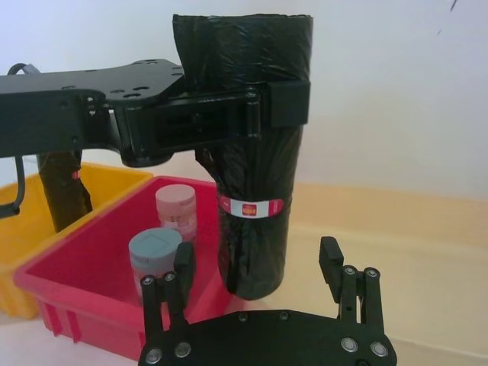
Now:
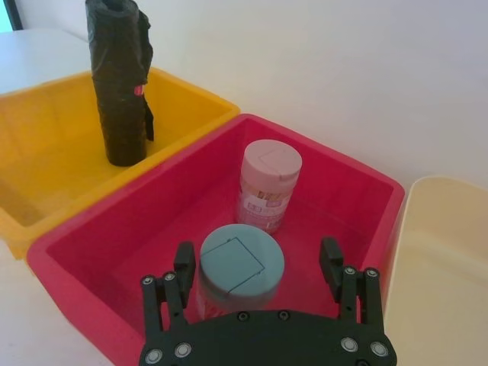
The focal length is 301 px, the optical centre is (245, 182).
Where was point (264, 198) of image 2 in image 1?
[175, 221]
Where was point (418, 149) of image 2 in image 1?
hidden
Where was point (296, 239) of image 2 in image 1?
[209, 249]
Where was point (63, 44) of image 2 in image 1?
[2, 166]
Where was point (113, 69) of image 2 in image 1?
[55, 163]
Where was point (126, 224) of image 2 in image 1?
[79, 258]
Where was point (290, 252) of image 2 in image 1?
[206, 257]
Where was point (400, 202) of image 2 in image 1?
hidden
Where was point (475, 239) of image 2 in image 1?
[329, 217]
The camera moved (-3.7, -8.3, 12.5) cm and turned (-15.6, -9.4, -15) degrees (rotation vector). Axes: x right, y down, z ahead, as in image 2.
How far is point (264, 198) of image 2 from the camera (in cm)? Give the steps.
Same point in image 1: (175, 221)
Lens distortion: small
Without the rotation = (175, 221) rotated by (15.6, 9.4, 15) degrees = (228, 127)
Parallax in y = 127 - 198 = -71 px
Pixels from centre = 127 - 182 = -55 px
Depth = (focal length * move down - pixels from centre * move ahead) / parallax = (301 * (-8.3) - (-55) * 12.5) / (-71) = (-2498.3 - (-687.5)) / (-71) = -1810.8 / (-71) = 25.5 cm
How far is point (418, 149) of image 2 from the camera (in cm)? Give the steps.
Same point in image 1: hidden, so can't triangulate
Depth: about 33.3 cm
